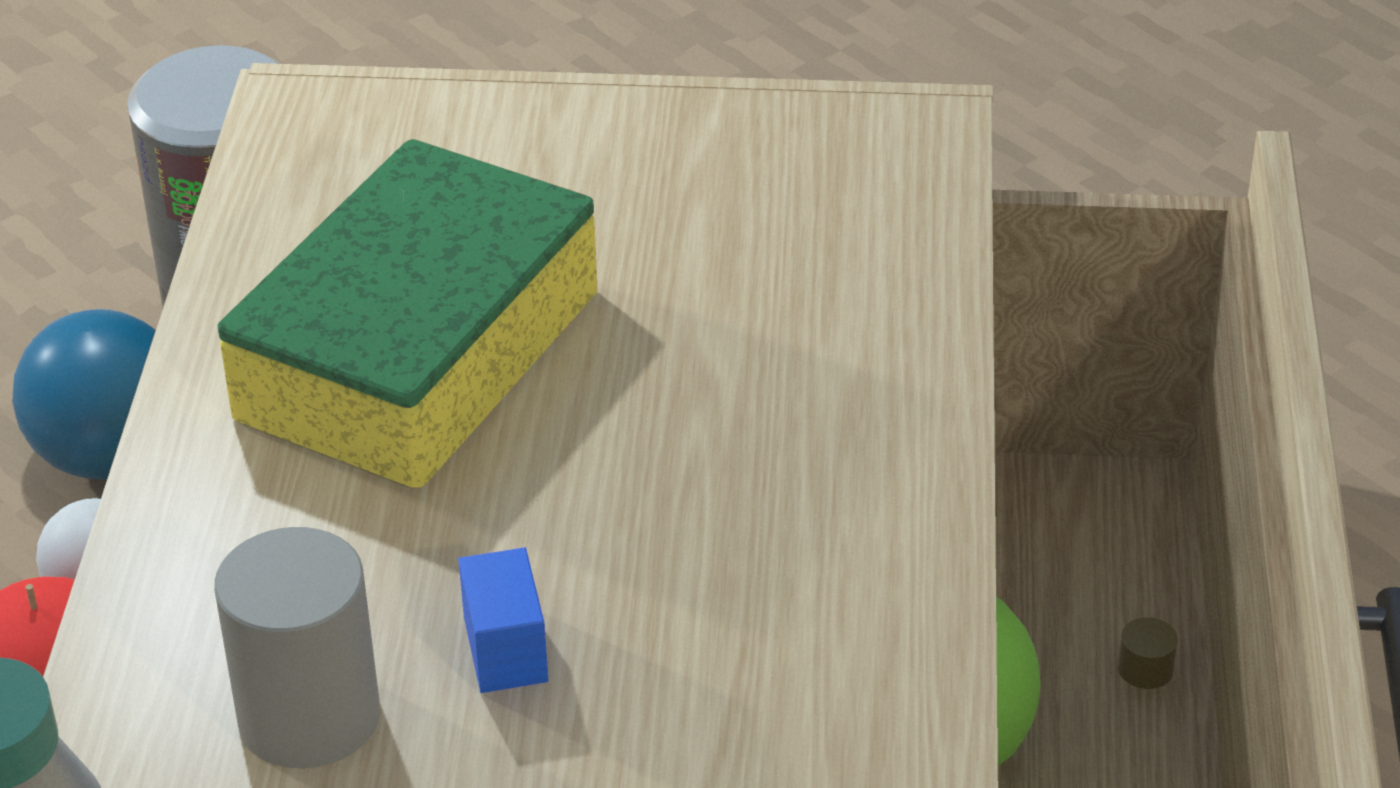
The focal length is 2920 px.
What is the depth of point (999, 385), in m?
1.12
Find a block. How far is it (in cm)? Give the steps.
Position in the image: (503, 620)
Opposite edges: (492, 552), (515, 687)
Apparent span = sqrt((515 - 492)^2 + (687 - 552)^2) = 137 px
Real span ≈ 3.9 cm
Depth = focal length * real span / apparent span = 2920 * 3.9 / 137 = 83.1 cm
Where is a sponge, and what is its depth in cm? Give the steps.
Position in the image: (410, 311)
Opposite edges: (289, 440), (525, 175)
Apparent span = sqrt((525 - 289)^2 + (440 - 175)^2) = 355 px
Real span ≈ 11.9 cm
Depth = focal length * real span / apparent span = 2920 * 11.9 / 355 = 97.9 cm
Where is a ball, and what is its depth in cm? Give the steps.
Position in the image: (80, 388)
Opposite edges: (49, 463), (99, 309)
Apparent span = sqrt((99 - 49)^2 + (463 - 309)^2) = 162 px
Real span ≈ 6.3 cm
Depth = focal length * real span / apparent span = 2920 * 6.3 / 162 = 113.6 cm
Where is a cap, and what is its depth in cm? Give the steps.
Position in the image: (1147, 653)
Opposite edges: (1143, 688), (1152, 618)
Apparent span = sqrt((1152 - 1143)^2 + (688 - 618)^2) = 71 px
Real span ≈ 2.6 cm
Depth = focal length * real span / apparent span = 2920 * 2.6 / 71 = 106.9 cm
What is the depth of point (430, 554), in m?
0.88
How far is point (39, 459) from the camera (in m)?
1.17
